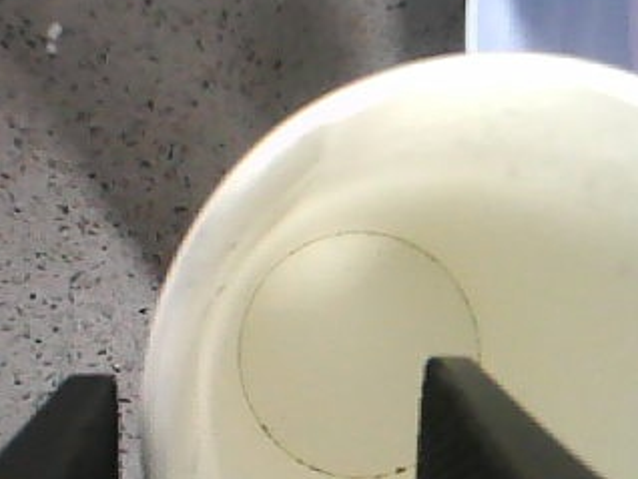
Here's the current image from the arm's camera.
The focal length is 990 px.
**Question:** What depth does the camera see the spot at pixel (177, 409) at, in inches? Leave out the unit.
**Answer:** 4.6

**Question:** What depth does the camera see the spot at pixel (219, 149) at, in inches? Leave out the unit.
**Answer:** 9.5

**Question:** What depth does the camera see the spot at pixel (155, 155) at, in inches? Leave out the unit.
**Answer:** 9.5

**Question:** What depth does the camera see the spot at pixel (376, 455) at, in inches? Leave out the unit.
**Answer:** 8.8

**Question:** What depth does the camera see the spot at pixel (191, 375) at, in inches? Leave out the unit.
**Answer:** 4.7

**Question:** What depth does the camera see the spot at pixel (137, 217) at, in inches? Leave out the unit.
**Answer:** 9.4

